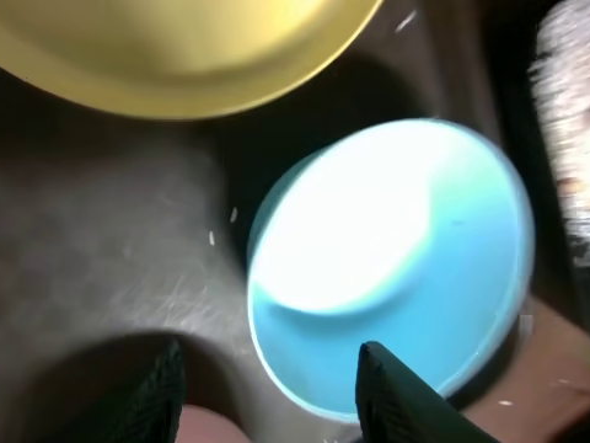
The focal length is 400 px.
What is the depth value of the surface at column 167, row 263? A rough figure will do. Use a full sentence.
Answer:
The camera sees the surface at column 167, row 263 at a depth of 0.17 m.
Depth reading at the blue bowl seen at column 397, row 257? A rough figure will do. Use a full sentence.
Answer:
The depth of the blue bowl seen at column 397, row 257 is 0.21 m.
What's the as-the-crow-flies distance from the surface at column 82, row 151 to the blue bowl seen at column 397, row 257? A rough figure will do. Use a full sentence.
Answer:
The vector from the surface at column 82, row 151 to the blue bowl seen at column 397, row 257 has a length of 0.15 m.
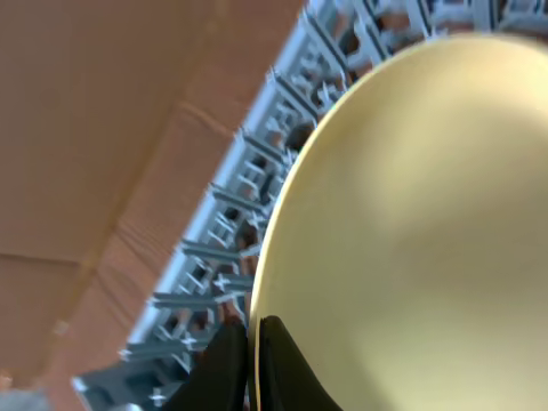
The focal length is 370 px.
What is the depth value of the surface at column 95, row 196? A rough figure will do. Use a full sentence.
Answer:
The camera sees the surface at column 95, row 196 at a depth of 0.47 m.
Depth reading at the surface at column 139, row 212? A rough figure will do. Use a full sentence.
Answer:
The depth of the surface at column 139, row 212 is 0.48 m.
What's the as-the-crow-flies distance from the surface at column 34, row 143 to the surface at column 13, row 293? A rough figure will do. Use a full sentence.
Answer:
The vector from the surface at column 34, row 143 to the surface at column 13, row 293 has a length of 0.20 m.
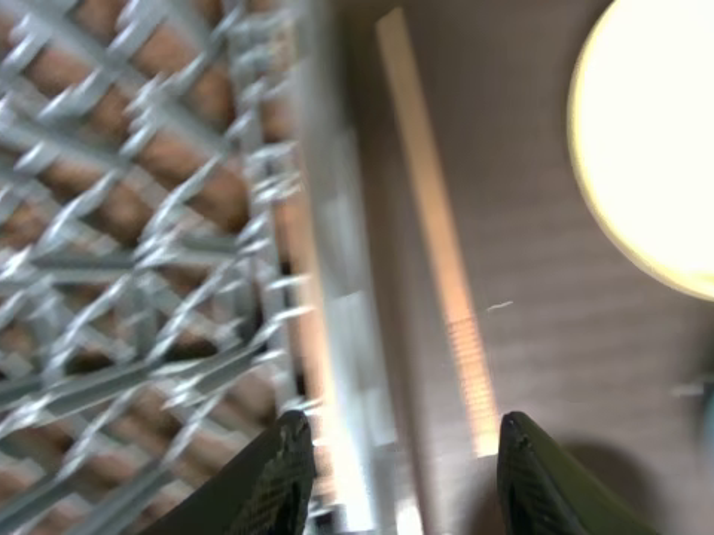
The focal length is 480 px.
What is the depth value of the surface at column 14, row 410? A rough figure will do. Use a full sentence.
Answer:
The camera sees the surface at column 14, row 410 at a depth of 0.26 m.
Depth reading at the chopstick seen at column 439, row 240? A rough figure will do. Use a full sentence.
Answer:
The depth of the chopstick seen at column 439, row 240 is 0.25 m.
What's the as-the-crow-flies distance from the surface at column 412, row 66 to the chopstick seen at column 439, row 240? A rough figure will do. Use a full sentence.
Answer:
The vector from the surface at column 412, row 66 to the chopstick seen at column 439, row 240 has a length of 0.09 m.
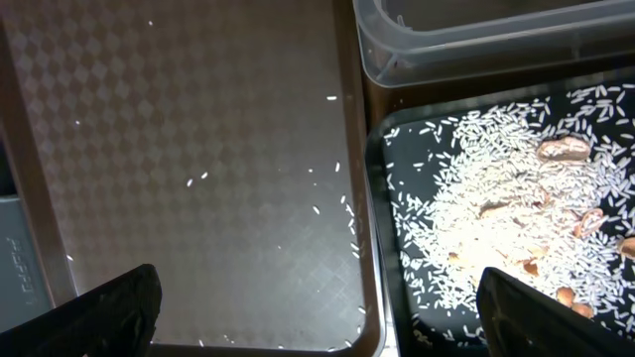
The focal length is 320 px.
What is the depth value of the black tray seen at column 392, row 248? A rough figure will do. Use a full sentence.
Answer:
The camera sees the black tray seen at column 392, row 248 at a depth of 0.23 m.
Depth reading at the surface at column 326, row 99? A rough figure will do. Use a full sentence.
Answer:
The depth of the surface at column 326, row 99 is 0.22 m.
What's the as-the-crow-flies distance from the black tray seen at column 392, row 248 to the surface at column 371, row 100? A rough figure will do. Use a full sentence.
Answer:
The vector from the black tray seen at column 392, row 248 to the surface at column 371, row 100 has a length of 0.10 m.
